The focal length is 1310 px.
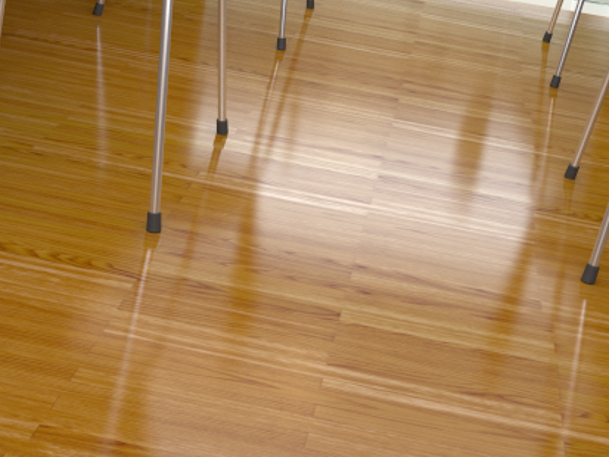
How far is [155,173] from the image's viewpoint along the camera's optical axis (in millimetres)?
1543

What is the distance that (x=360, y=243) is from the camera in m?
1.62

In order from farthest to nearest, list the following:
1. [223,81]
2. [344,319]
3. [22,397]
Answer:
[223,81] > [344,319] > [22,397]

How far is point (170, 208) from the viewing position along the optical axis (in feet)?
5.37

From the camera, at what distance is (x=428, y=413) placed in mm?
1258

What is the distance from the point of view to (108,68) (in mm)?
2163

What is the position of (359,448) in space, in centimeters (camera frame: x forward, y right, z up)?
(118, 5, -19)

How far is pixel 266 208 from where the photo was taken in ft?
5.53

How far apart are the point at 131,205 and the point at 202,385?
0.44 m

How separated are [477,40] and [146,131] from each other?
112 centimetres

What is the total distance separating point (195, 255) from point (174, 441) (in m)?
0.40

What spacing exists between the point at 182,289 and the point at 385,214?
40cm

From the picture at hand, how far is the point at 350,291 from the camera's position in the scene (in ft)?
4.89

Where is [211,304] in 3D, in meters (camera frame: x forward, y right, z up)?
(1.40, -0.10, -0.08)

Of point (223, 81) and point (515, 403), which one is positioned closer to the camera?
point (515, 403)

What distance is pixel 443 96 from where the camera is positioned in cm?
233

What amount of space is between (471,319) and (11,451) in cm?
58

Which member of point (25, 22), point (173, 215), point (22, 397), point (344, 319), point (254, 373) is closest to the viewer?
point (22, 397)

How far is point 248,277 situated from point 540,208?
55 cm

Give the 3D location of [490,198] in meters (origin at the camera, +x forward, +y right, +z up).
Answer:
(1.86, 0.26, 0.04)

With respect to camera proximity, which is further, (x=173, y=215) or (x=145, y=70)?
(x=145, y=70)

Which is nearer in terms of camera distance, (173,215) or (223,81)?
(173,215)

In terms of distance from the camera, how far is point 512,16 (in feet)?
10.2
